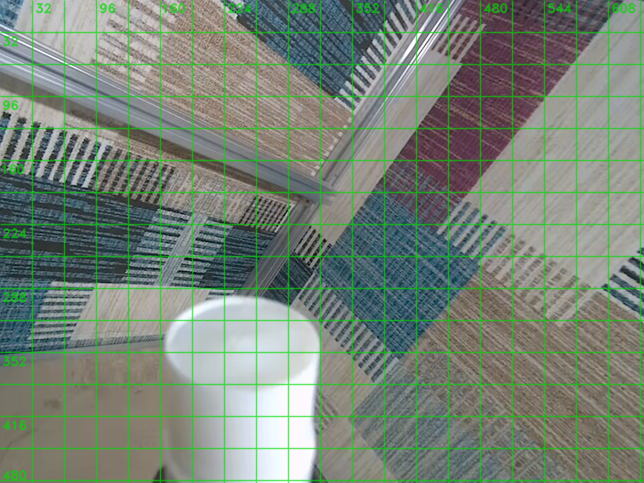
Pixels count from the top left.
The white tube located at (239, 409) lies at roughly 0.06 m from the camera.
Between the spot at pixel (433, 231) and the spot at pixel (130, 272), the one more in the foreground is the spot at pixel (130, 272).
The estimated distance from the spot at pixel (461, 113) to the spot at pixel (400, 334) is 0.35 m.
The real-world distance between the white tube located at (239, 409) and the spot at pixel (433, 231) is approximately 0.70 m.
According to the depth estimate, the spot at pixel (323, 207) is 0.83 m from the camera.
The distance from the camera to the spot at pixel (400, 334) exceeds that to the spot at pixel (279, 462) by 0.68 m.
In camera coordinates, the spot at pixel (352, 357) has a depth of 0.77 m.
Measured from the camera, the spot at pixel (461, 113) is 0.72 m away.
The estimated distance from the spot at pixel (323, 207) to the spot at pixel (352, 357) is 0.27 m.
